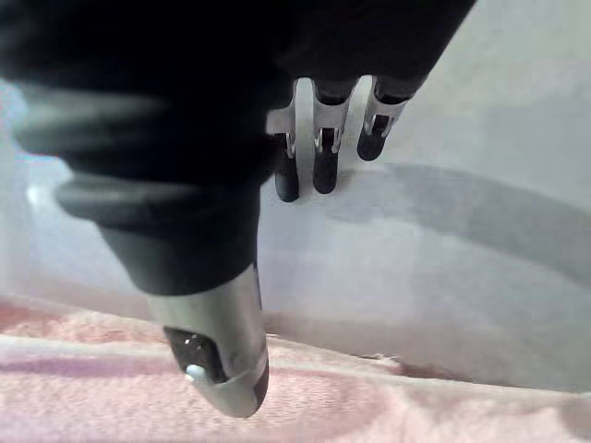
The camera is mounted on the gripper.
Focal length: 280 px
> How much farther into the scene does the spot at pixel (x=360, y=181) lie than the spot at pixel (x=405, y=65), in meters? Format: JSON
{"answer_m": 0.066}
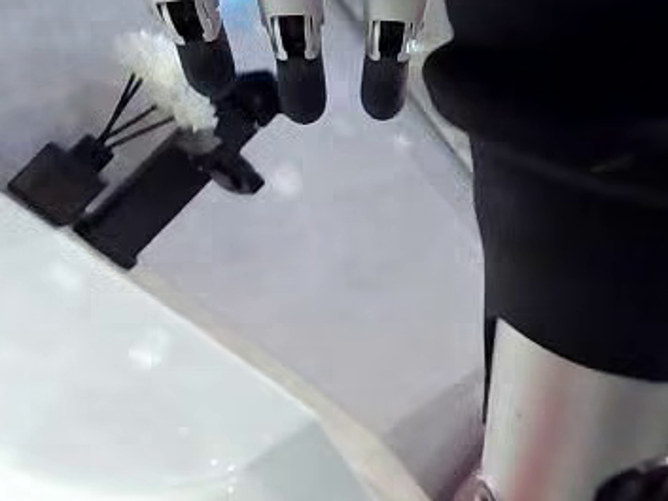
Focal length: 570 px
> How much farther into the scene does the spot at pixel (x=477, y=456) lie than the spot at pixel (x=105, y=462), in meters? Format: JSON
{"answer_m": 0.331}
